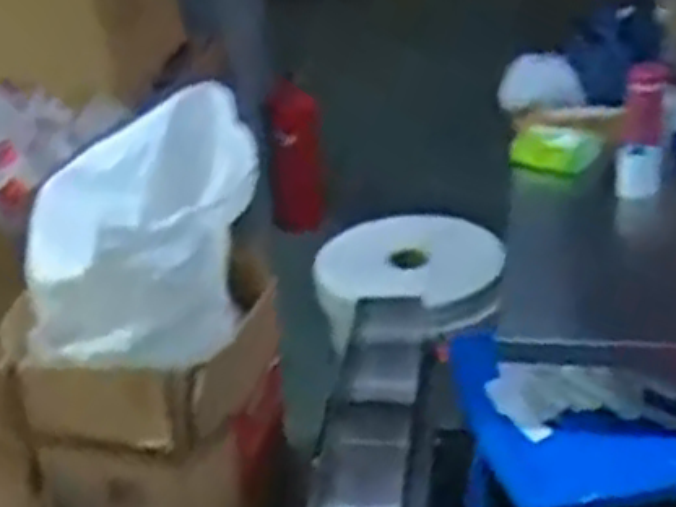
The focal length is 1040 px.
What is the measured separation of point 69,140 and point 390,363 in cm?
83.3

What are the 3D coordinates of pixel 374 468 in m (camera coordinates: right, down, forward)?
(0.057, 0.338, 1.634)

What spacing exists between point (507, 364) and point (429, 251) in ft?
2.035

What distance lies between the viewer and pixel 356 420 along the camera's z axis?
1.659 meters

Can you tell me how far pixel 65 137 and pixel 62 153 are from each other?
0.034 m

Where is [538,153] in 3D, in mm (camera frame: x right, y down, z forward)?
(350, -174, 1814)

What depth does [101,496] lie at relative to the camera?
5.214ft

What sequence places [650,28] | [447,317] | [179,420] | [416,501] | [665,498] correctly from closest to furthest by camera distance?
[665,498] → [179,420] → [416,501] → [447,317] → [650,28]

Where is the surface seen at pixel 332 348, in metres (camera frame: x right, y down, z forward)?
(-0.012, 0.201, 2.204)

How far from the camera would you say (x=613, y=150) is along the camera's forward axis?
74.43 inches

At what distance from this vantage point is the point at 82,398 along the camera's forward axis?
1.514m

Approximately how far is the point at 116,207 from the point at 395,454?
582 millimetres

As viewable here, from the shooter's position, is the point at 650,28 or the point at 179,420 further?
the point at 650,28

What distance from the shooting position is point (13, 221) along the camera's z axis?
1.753 m

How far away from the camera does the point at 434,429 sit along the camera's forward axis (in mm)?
1698

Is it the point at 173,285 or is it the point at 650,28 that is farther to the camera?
the point at 650,28

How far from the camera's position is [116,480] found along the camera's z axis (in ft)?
5.145

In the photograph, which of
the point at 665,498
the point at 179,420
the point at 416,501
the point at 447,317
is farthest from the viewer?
the point at 447,317

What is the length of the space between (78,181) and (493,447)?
0.707 m

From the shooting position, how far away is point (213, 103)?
1.615 meters

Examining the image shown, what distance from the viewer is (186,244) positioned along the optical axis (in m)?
1.341

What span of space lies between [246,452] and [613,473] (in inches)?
20.66

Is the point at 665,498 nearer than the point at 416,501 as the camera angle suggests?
Yes
